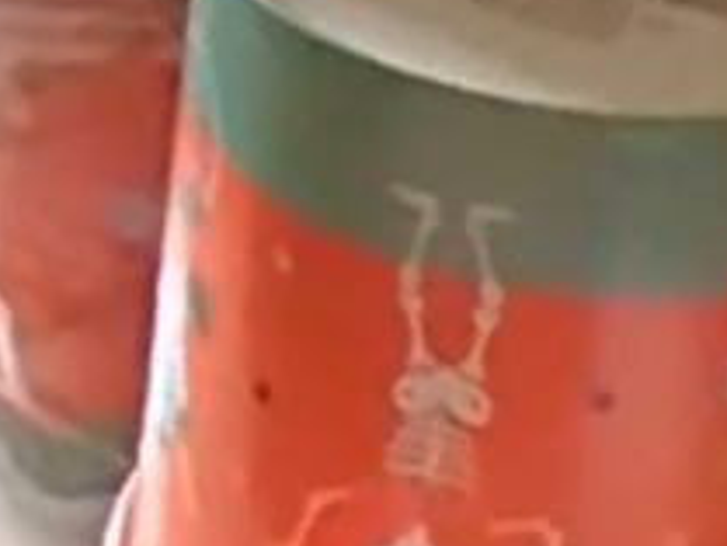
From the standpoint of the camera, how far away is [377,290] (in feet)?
1.21

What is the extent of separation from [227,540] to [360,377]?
47 mm

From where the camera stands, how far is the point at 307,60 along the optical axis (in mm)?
375

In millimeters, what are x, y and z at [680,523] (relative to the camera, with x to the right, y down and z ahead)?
(47, 37, 373)

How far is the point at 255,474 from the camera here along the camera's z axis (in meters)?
0.40

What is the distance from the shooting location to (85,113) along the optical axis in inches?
20.83

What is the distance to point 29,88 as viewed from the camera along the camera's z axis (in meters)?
0.52

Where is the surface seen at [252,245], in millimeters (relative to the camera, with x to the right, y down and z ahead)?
(-17, -4, 383)

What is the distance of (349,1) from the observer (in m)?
0.39

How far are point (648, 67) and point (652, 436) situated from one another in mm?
55

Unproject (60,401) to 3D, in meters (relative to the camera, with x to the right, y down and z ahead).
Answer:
(-0.069, 0.029, 0.590)

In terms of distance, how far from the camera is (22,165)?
21.09 inches

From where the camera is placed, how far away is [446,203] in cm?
35.6

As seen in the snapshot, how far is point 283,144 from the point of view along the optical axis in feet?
1.23
